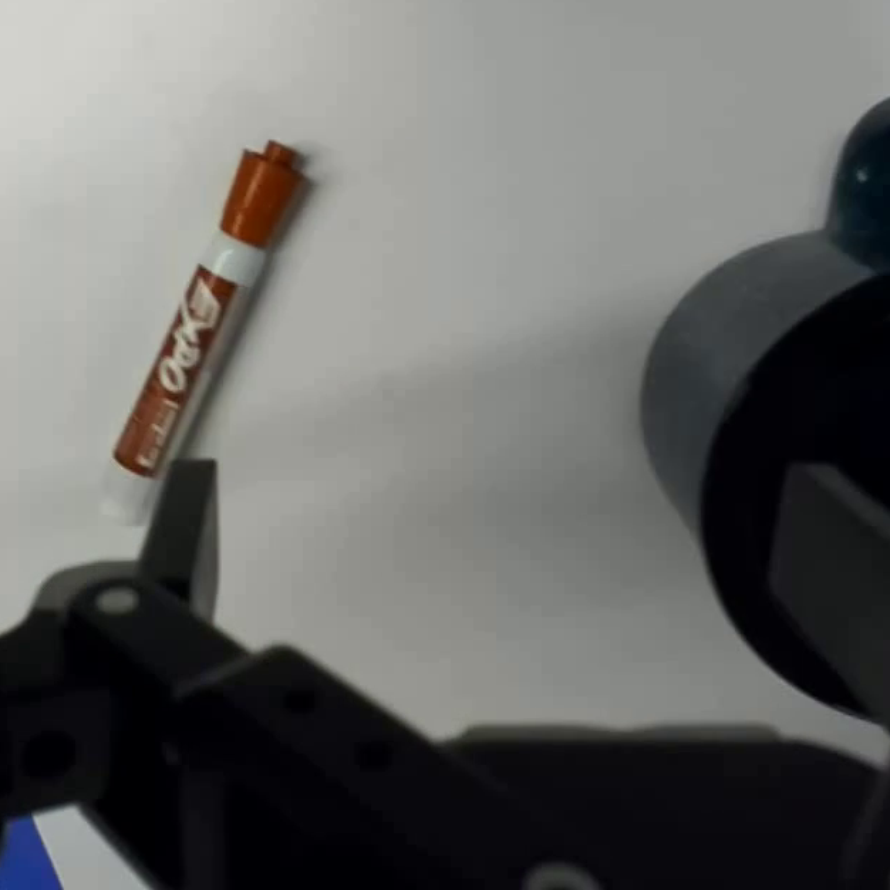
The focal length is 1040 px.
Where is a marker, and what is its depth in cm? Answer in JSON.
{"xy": [269, 177], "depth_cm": 28.0}
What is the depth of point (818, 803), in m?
0.088
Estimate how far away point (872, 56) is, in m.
0.273
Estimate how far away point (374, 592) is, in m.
0.326
